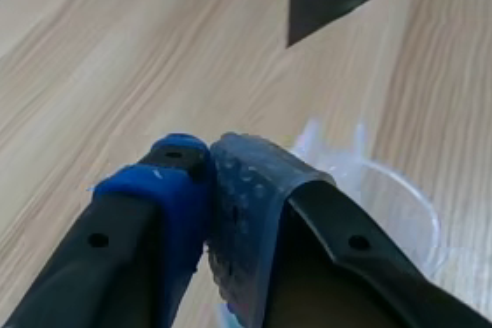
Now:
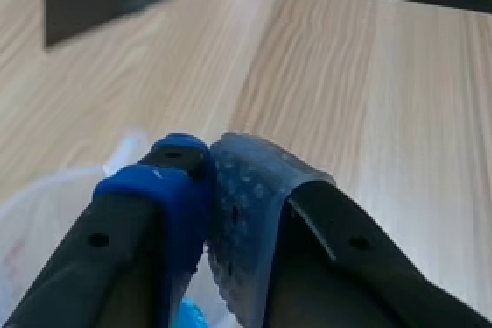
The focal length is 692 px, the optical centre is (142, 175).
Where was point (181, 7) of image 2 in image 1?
hidden
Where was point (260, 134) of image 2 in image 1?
[412, 124]
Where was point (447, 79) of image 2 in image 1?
out of view
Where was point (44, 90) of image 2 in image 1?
[204, 100]
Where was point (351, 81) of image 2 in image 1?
out of view
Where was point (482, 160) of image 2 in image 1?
out of view
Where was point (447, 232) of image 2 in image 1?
out of view
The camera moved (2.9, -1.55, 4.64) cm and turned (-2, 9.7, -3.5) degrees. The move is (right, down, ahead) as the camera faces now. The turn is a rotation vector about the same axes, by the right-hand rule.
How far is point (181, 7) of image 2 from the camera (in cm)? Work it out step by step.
Match in image 1: hidden, so can't triangulate
Depth by eye ≈ 55.7 cm
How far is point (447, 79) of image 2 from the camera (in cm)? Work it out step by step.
Match in image 1: out of view, so can't triangulate
Depth by eye ≈ 48.0 cm
